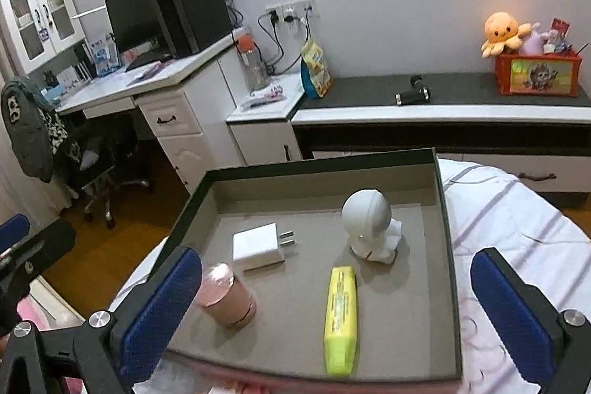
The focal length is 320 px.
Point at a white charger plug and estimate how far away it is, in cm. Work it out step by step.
Location: (259, 245)
Edges: (257, 227), (267, 265)
Size in the image = √((267 − 257)² + (265 − 227)²) = 39 px
Physical size ≈ 4.1 cm
Distance = focal length × physical size / size in the image = 320 × 4.1 / 39 = 33.6 cm
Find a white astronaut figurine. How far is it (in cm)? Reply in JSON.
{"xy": [370, 219], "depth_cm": 26.6}
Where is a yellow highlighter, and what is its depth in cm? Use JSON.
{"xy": [341, 319], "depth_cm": 24.1}
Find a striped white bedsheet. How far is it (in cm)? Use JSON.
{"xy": [524, 219], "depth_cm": 28.8}
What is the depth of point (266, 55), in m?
1.486
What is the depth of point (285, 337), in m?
0.251
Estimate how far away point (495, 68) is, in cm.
114.3
